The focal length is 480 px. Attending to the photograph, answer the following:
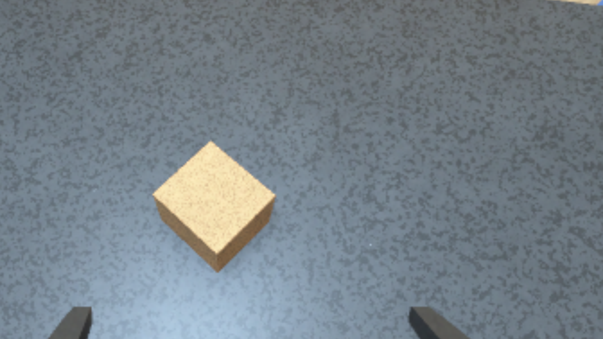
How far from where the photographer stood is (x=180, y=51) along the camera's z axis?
52.4 centimetres

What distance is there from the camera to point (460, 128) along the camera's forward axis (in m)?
0.528

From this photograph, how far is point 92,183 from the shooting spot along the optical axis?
0.439 meters

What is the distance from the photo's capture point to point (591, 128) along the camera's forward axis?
0.548m

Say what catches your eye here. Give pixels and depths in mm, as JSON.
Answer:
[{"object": "box", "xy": [214, 205], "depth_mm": 383}]

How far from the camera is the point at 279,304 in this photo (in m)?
0.418

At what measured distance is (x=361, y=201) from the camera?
47.5 centimetres

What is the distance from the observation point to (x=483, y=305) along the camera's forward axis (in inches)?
17.66

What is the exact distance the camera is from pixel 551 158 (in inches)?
20.71
